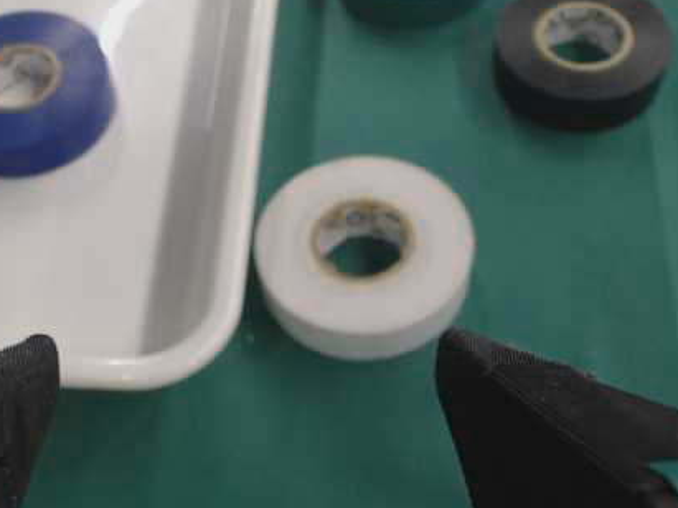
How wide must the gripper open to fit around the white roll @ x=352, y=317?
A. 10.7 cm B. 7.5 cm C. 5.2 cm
B. 7.5 cm
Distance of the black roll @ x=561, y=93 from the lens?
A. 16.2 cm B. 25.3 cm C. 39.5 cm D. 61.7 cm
C. 39.5 cm
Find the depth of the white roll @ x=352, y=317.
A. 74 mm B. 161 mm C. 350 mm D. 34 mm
C. 350 mm
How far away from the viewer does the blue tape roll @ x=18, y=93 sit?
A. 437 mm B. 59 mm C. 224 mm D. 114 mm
A. 437 mm
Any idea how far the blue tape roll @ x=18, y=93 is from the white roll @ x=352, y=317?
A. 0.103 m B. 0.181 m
B. 0.181 m
